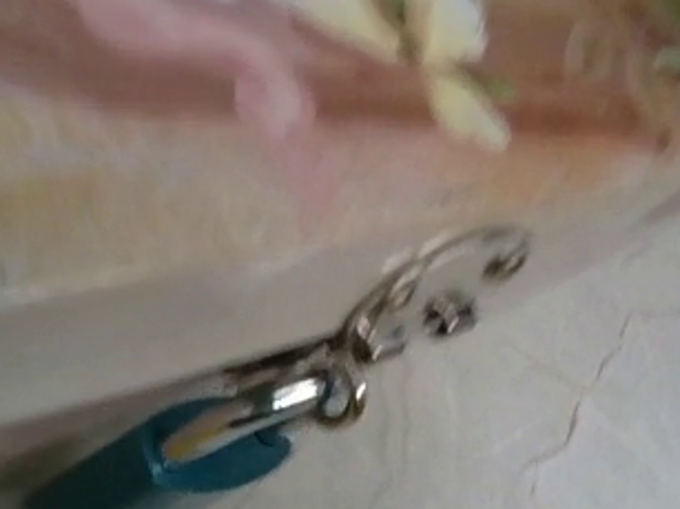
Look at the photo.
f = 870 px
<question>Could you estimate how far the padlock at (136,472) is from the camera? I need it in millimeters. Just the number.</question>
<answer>96</answer>
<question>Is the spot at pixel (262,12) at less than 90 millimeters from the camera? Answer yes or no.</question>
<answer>yes</answer>
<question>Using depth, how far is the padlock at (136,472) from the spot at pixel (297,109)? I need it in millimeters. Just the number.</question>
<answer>52</answer>
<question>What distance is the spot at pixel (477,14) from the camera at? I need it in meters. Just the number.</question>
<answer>0.082</answer>
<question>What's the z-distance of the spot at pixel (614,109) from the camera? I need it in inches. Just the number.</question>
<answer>3.6</answer>
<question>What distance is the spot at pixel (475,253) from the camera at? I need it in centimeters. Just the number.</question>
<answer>7.9</answer>
